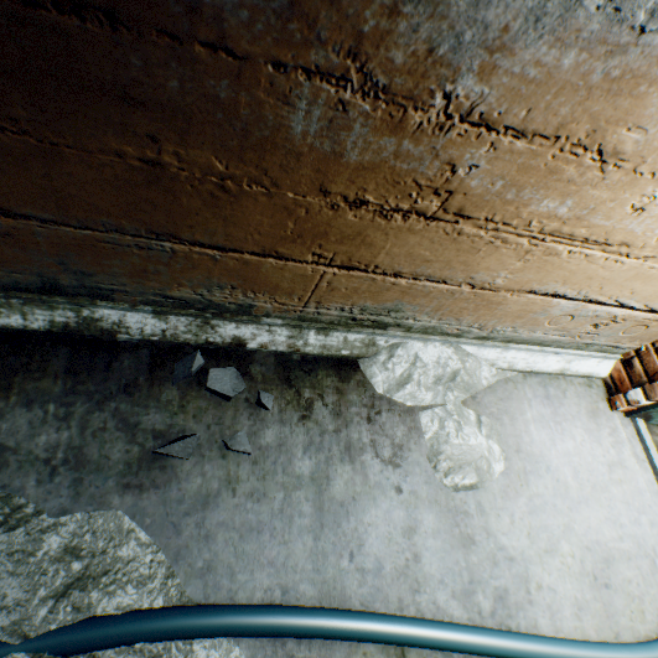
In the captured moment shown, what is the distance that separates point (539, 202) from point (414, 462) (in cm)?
125

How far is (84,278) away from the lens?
145 cm

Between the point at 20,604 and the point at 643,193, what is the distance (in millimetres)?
2322

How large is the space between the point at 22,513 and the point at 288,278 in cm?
125

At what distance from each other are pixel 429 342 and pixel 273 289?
3.08 ft

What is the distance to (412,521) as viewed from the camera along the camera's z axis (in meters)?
1.79

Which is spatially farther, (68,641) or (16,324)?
(16,324)

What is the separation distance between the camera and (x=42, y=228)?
1212 mm

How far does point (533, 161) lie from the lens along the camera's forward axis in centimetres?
114

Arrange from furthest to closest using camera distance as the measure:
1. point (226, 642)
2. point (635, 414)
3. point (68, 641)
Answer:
1. point (635, 414)
2. point (226, 642)
3. point (68, 641)

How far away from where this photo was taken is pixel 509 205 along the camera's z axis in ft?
4.24

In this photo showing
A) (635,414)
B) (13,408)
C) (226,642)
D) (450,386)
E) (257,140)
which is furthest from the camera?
(635,414)

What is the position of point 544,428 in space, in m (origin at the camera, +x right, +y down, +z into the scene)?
(1.20, 0.56, 2.30)

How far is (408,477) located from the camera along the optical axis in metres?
1.88

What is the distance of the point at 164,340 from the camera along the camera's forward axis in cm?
175

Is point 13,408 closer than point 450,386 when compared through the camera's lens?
Yes

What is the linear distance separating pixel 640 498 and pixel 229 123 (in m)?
2.78

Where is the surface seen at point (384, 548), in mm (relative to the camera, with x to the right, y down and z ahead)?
(233, 933, 1700)

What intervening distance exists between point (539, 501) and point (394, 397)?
0.90m

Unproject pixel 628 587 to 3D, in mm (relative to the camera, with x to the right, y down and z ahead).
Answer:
(1454, 1262, 2011)

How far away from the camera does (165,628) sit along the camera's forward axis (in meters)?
1.26

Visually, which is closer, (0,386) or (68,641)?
(68,641)

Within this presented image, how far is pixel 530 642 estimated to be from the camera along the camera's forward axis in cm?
164
